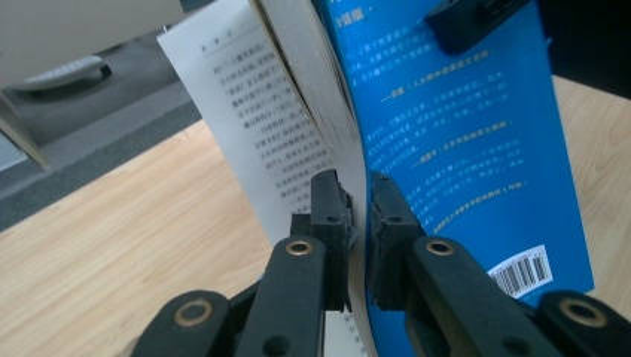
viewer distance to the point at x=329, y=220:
8 cm
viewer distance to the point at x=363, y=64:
14 cm
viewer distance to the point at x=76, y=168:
128 cm
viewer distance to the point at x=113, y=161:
130 cm
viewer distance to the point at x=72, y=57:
120 cm
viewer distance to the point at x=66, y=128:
146 cm
